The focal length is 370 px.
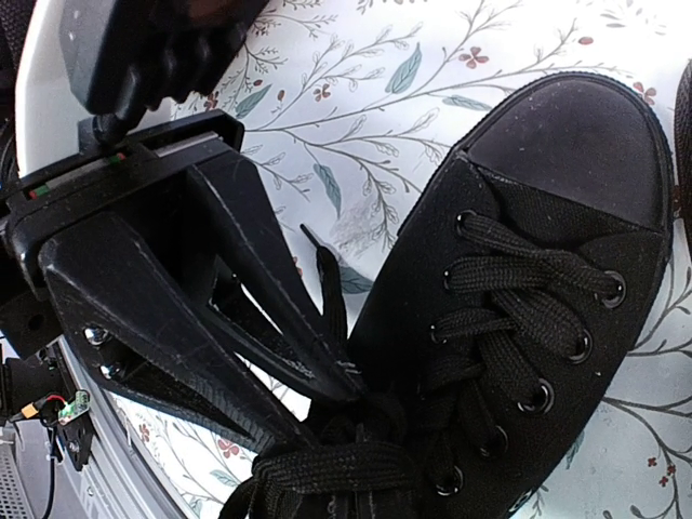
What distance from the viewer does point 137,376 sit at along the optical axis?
0.097 m

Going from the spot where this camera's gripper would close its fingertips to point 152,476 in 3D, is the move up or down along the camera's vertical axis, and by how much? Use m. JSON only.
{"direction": "down", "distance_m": 0.106}

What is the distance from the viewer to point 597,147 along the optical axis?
0.084 metres

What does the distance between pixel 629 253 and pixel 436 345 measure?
0.194 ft

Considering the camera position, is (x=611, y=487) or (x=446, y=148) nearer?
(x=611, y=487)

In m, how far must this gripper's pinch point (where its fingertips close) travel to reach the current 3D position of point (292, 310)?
0.042

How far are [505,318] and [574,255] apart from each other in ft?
0.078

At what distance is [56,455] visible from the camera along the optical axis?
296 millimetres

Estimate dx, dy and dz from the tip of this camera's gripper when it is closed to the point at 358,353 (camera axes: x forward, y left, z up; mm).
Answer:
(29, -2, 20)

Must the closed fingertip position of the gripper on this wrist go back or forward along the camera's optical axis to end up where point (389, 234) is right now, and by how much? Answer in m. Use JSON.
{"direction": "forward", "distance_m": 0.065}

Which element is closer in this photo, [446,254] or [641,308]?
[641,308]

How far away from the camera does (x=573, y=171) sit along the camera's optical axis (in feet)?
0.286

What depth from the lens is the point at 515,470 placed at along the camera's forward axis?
0.075 m

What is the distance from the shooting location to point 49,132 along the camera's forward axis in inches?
2.67

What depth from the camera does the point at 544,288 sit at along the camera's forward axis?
3.27 inches

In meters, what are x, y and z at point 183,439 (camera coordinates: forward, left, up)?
(0.196, 0.103, -0.114)

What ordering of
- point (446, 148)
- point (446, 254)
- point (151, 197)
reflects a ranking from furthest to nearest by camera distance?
point (446, 148)
point (446, 254)
point (151, 197)

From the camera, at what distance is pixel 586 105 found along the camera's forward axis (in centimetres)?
8.8

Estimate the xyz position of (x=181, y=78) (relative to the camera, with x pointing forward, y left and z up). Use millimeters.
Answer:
(60, 32, 35)

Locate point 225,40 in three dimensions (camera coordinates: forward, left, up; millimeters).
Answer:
(61, 24, 43)

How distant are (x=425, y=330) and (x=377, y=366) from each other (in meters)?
0.020

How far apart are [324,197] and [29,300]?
0.136 meters

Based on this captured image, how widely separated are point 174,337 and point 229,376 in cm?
1.5

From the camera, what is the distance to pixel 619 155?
0.081 metres

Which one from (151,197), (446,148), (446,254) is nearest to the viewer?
(151,197)

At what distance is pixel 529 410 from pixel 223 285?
4.04 inches

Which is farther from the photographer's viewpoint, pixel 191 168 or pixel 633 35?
pixel 633 35
